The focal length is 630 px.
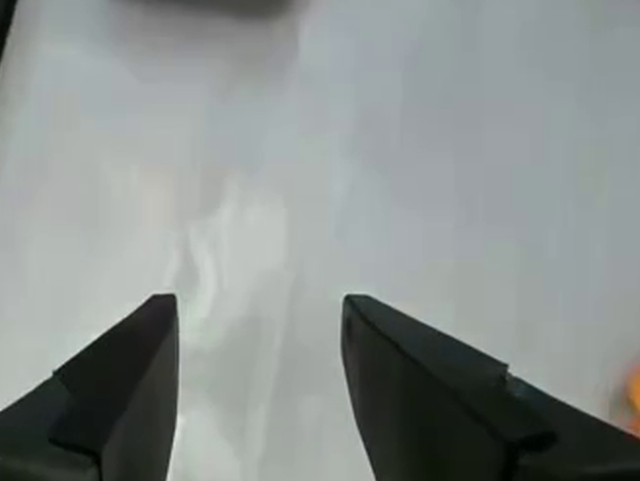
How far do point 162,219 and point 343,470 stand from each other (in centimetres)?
16.5

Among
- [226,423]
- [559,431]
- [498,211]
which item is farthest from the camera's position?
[498,211]

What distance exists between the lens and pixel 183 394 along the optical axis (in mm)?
335

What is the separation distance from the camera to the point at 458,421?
0.07m

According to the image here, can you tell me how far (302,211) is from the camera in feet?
1.17

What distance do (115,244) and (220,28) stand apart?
14.2 centimetres

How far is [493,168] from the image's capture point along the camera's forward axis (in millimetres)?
368

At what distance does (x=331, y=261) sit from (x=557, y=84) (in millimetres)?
162

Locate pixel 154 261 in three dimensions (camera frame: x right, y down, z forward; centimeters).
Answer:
(-9.3, 1.2, 34.4)

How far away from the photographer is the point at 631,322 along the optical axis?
362 millimetres

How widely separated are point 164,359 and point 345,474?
0.28 m

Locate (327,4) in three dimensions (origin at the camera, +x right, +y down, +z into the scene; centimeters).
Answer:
(0.4, -13.9, 37.5)

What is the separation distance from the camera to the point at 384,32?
37.5 cm

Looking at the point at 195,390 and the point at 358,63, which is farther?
the point at 358,63

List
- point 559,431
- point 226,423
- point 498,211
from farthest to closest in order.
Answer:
point 498,211 > point 226,423 > point 559,431

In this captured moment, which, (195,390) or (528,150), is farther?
(528,150)

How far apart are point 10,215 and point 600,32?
1.158 ft

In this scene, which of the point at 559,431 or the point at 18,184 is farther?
the point at 18,184

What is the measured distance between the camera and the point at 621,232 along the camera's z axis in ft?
1.21

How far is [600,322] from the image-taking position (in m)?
0.36

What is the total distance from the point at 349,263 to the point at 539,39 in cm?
16.9

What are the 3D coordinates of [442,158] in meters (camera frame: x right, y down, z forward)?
(0.066, -0.046, 0.366)

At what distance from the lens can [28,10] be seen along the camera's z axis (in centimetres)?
35.9
